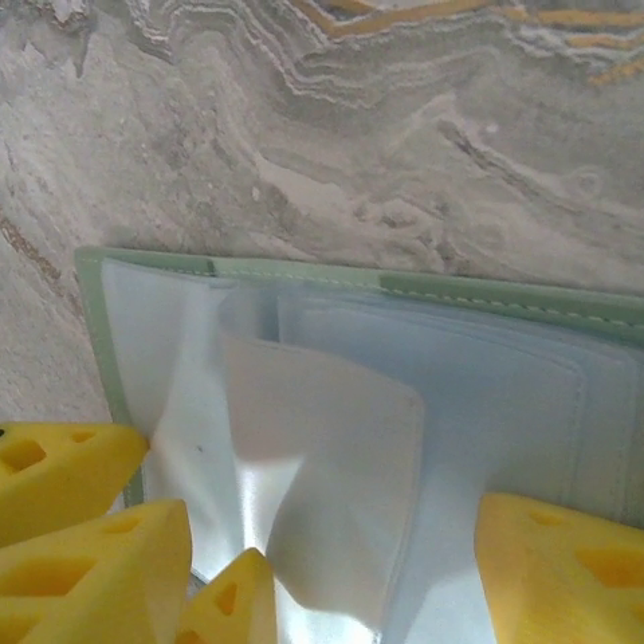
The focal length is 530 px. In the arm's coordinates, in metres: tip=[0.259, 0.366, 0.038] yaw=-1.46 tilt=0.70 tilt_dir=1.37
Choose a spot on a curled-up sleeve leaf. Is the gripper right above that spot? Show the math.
Curled-up sleeve leaf: at (328, 483)
Spot straight below the gripper: (387, 480)
Error right in the picture ≈ -0.015 m
Error up in the picture ≈ -0.005 m
Picture right, in the arm's axes = (cos(yaw), sin(yaw)) = (cos(-1.46), sin(-1.46)) = (0.111, -0.994)
Picture up, in the arm's axes = (-sin(yaw), cos(yaw)) = (0.994, 0.111)
Move = error right * picture right + error up * picture up = -0.015 * (0.111, -0.994) + (-0.005) * (0.994, 0.111) = (-0.007, 0.014) m
Target = tip + move = (0.259, 0.366) + (-0.007, 0.014) = (0.252, 0.380) m
Distance to move = sqrt((-0.007)^2 + 0.014^2) = 0.016 m
Lined up (within 0.02 m)? 0.016 < 0.02, so yes
